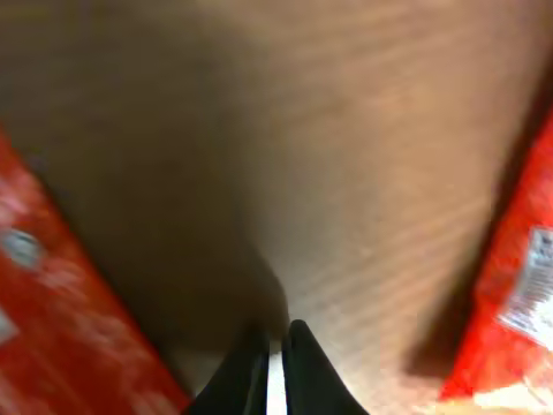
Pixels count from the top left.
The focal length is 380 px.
Query: What depth would a depth sensor at the camera report for the point at column 255, row 175 in m?
Result: 0.094 meters.
Query: I'm trying to tell which is farther from the camera, the point at column 531, row 21 or the point at column 115, row 229.
Result: The point at column 531, row 21.
Query: Work out how far the point at column 258, row 249 is from the point at column 531, row 21. I need it in m.
Result: 0.114 meters.
Query: Can you estimate how far the point at column 255, row 175 is from the point at column 28, row 77 in m?
Result: 0.053 meters.
